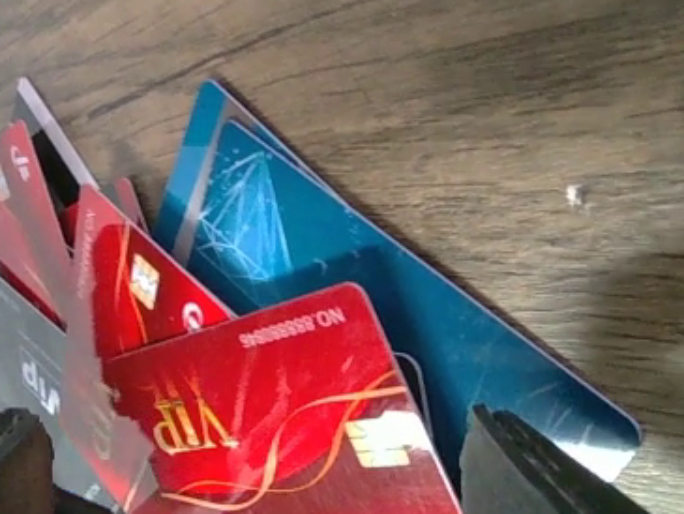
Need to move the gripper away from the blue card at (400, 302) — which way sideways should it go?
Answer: left
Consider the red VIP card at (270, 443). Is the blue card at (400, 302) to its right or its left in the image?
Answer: right
